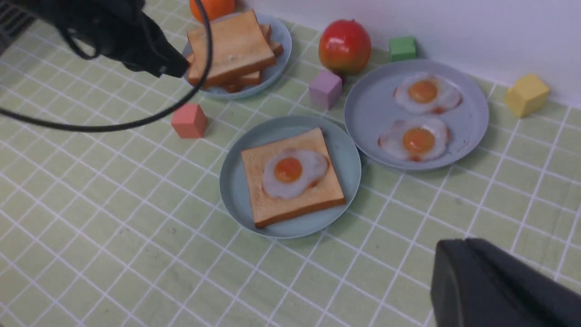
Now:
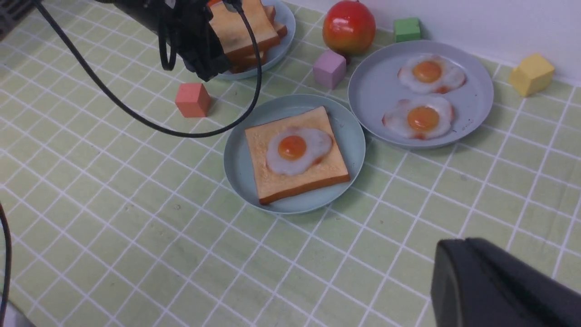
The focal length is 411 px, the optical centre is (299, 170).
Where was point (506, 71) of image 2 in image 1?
[501, 91]
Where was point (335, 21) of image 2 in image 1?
[331, 40]
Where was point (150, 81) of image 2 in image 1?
[146, 100]
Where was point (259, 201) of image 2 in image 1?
[255, 225]
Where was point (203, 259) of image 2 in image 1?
[198, 285]
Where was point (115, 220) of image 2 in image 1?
[110, 244]
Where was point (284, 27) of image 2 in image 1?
[280, 46]
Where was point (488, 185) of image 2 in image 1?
[483, 208]
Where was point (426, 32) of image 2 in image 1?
[422, 50]
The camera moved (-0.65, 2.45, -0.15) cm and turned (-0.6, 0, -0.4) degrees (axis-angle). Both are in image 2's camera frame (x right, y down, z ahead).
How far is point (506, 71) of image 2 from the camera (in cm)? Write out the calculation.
Match in image 1: (501, 91)
Lens distortion: small
Without the rotation = (501, 91) rotated by (0.6, 0, 0.4) degrees = (502, 88)
Disparity in y = 88 - 71 = 17 px
Pixels from centre = 88 - 170 = -82 px
Depth = (focal length · move down - pixels from centre · move ahead) / disparity = (411 · 2.45 - (-82) · (-0.15)) / 17 = (1006.95 - 12.3) / 17 = 994.65 / 17 = 58.5 cm
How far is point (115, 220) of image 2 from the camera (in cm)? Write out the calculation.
Match in image 1: (110, 244)
Lens distortion: small
Without the rotation = (110, 244) rotated by (0.6, 0, 0.4) degrees = (110, 238)
Disparity in y = 238 - 220 = 18 px
Pixels from centre = 238 - 170 = 68 px
Depth = (focal length · move down - pixels from centre · move ahead) / disparity = (411 · 2.45 - 68 · (-0.15)) / 18 = (1006.95 - (-10.2)) / 18 = 1017.15 / 18 = 56.5 cm
